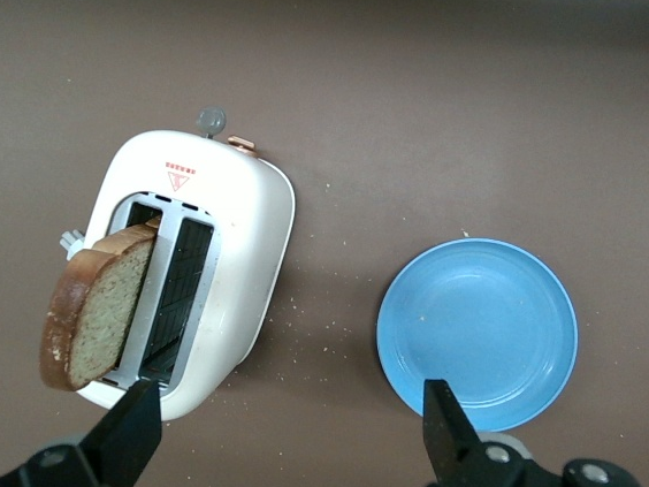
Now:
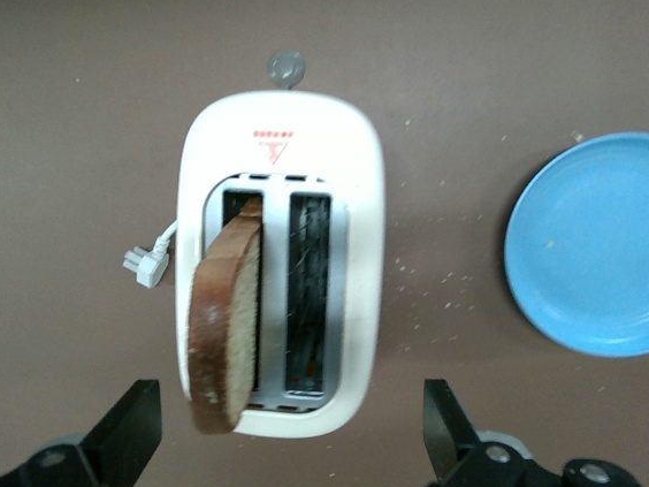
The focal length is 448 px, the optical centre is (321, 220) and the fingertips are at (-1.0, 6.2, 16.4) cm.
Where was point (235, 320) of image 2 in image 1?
[98, 302]
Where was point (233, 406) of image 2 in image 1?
[76, 370]
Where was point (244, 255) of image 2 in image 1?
[123, 254]
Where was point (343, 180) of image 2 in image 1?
[224, 217]
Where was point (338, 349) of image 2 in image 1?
[189, 350]
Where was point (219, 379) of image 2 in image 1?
[65, 341]
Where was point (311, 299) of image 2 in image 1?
[182, 307]
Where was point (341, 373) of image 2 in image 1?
[185, 370]
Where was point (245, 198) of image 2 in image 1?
[156, 212]
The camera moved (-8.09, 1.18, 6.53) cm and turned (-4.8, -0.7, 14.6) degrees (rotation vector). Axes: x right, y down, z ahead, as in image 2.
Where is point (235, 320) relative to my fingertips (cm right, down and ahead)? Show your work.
Same point in image 1: (98, 302)
Lens distortion: small
With the camera's turn undone = (98, 302) rotated by (4.8, 0.7, -14.6) degrees = (131, 315)
Disparity in x = 131 - 235 = -104 px
Pixels from centre = 131 - 321 = -190 px
Depth = (focal length * move right - pixels from centre * move ahead) / disparity = (448 * (-8.09) - (-190) * 6.53) / (-104) = (-3624.32 - (-1240.7)) / (-104) = -2383.62 / (-104) = 22.9 cm
Right of the camera = (x - centre x) * depth / focal length = (235 - 321) * 22.9 / 448 = -4.4 cm
Down from the camera = (y - centre y) * depth / focal length = (320 - 220) * 22.9 / 448 = 5.1 cm
Offset = (right, down, depth) - fingertips = (-4.4, 5.1, 22.9) - (-1.0, 6.2, 16.4) = (-3.4, -1.1, 6.5) cm
Is that point where the fingertips would close? no
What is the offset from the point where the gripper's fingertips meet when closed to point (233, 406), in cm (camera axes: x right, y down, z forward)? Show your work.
Same point in image 1: (76, 370)
Lens distortion: small
With the camera's turn undone = (76, 370) rotated by (4.8, 0.7, -14.6) degrees = (129, 383)
Disparity in x = 129 - 233 = -104 px
Pixels from centre = 129 - 321 = -192 px
Depth = (focal length * move right - pixels from centre * move ahead) / disparity = (448 * (-8.09) - (-192) * 6.53) / (-104) = (-3624.32 - (-1253.76)) / (-104) = -2370.56 / (-104) = 22.8 cm
Right of the camera = (x - centre x) * depth / focal length = (233 - 321) * 22.8 / 448 = -4.5 cm
Down from the camera = (y - centre y) * depth / focal length = (406 - 220) * 22.8 / 448 = 9.5 cm
Offset = (right, down, depth) - fingertips = (-4.5, 9.5, 22.8) - (-1.0, 6.2, 16.4) = (-3.5, 3.3, 6.4) cm
Is that point where the fingertips would close? no
